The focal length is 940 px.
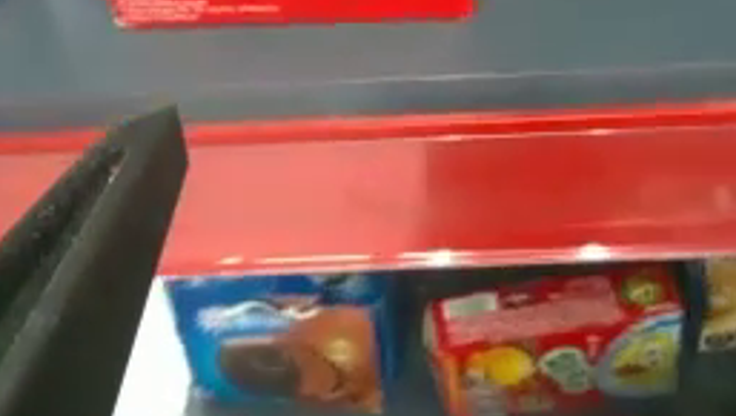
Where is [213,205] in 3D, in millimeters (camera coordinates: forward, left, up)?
(240, 38, 1)

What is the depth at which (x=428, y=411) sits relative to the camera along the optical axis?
0.636 m

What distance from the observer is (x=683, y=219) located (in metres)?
0.227

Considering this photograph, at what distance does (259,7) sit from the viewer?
243 mm

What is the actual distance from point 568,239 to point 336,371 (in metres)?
0.403

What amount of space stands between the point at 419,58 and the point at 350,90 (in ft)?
0.062

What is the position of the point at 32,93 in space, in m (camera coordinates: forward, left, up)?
(0.242, 0.082, 0.029)

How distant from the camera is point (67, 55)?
0.250 meters

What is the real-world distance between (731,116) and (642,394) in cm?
43.8

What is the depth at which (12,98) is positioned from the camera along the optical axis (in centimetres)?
24.2

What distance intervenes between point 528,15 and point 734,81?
0.179 ft

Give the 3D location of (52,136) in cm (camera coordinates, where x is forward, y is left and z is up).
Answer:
(24.1, 7.7, 1.8)

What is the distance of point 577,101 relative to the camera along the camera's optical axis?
223 millimetres

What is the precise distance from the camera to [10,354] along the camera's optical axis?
8.8 cm

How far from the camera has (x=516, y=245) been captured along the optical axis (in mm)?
235

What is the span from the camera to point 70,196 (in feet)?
0.352

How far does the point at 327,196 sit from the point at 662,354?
416 millimetres

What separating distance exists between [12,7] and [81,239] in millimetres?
185
